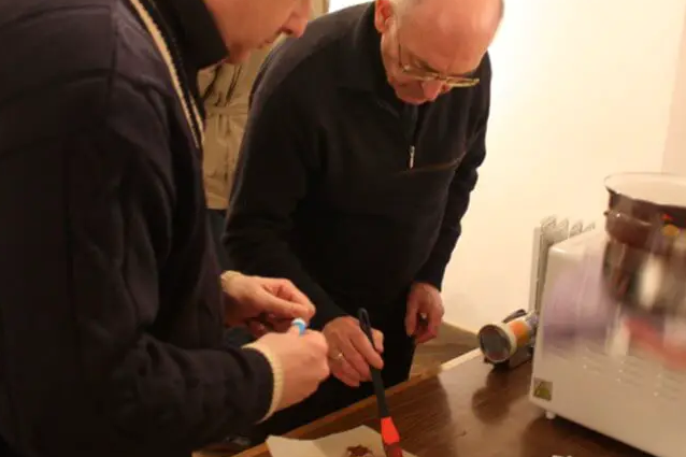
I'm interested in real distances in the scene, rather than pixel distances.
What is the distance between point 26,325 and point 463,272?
2.82 m

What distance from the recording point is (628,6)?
2618 millimetres

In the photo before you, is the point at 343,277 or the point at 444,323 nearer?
the point at 343,277

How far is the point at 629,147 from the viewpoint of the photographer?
2.72m

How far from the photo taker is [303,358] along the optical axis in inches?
34.8

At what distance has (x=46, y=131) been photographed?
616 mm

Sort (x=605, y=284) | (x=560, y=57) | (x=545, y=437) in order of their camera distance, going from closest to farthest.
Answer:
(x=605, y=284)
(x=545, y=437)
(x=560, y=57)

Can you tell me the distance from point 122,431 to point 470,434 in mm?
753

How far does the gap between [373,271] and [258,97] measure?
439mm

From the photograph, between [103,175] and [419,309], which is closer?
[103,175]

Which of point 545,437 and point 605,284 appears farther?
point 545,437

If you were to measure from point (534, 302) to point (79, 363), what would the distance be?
119 cm

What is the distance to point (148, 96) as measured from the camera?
2.18 feet

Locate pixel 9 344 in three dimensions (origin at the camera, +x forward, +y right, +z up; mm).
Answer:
(646, -270, -94)

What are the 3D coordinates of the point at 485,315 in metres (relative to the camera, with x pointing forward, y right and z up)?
(3.34, 0.58, -0.35)

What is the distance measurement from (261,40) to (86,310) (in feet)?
1.28

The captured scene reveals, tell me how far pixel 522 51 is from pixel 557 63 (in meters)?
0.15

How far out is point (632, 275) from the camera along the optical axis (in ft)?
3.51

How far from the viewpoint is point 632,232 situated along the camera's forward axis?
1084mm

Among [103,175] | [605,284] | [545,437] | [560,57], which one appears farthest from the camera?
[560,57]

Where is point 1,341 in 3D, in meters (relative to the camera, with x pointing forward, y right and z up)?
(0.65, -0.28, -0.09)

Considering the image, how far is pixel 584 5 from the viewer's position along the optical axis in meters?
2.72

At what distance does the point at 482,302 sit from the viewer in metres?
3.33
